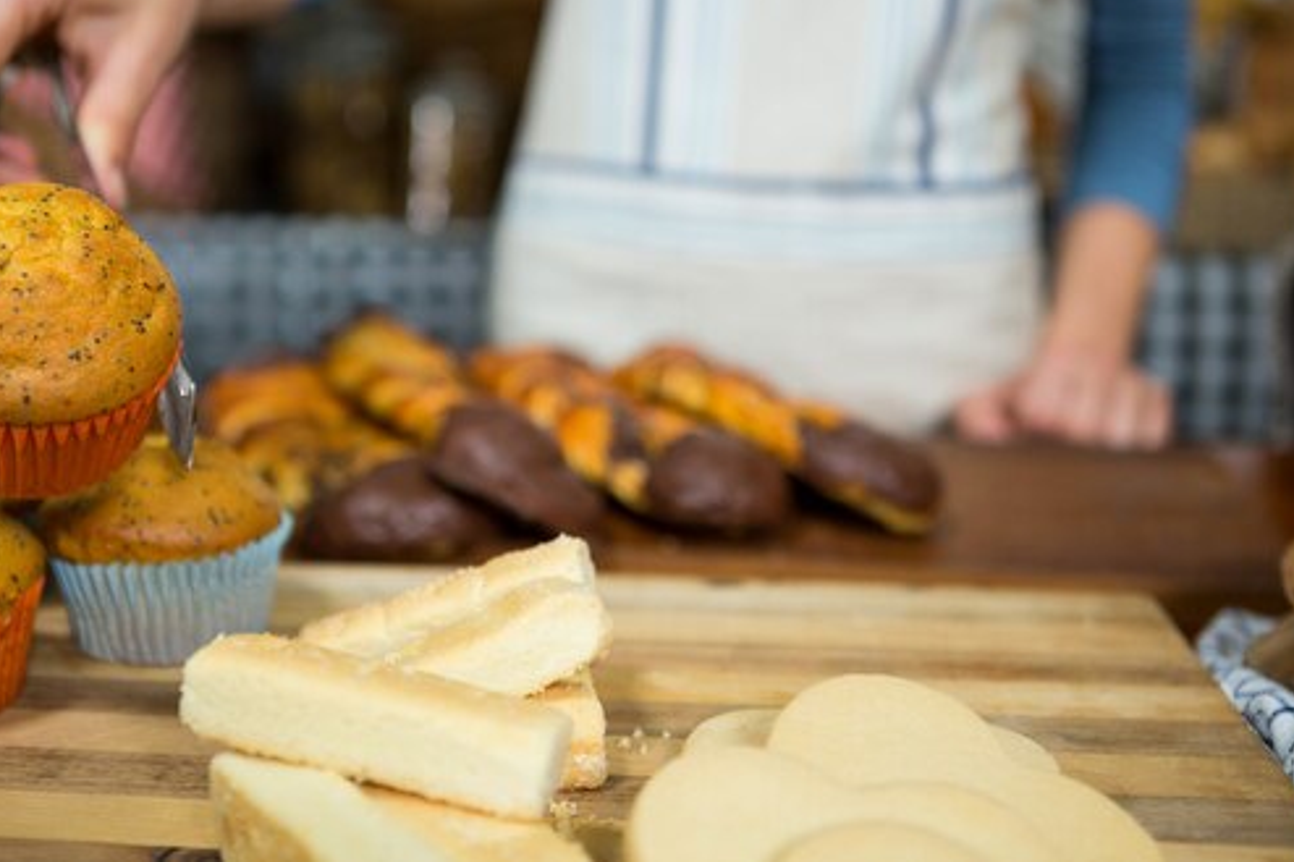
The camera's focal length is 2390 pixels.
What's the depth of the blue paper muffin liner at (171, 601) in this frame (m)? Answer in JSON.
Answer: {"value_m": 0.638}
